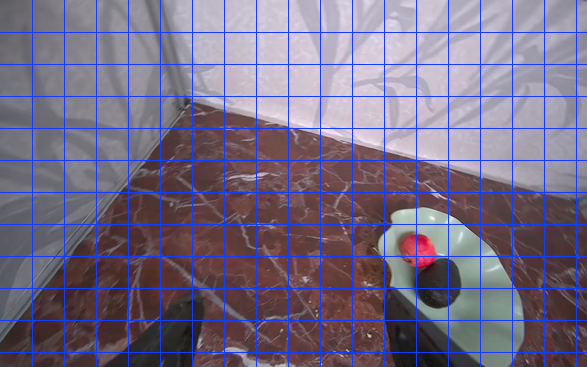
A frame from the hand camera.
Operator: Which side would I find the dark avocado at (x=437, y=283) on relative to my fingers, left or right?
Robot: right
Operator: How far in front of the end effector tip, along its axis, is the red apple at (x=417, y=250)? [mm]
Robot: 207
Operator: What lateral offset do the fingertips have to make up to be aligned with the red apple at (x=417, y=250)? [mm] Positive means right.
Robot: +222
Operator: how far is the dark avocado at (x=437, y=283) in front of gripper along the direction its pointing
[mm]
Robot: 162
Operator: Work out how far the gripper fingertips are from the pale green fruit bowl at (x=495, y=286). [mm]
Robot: 447
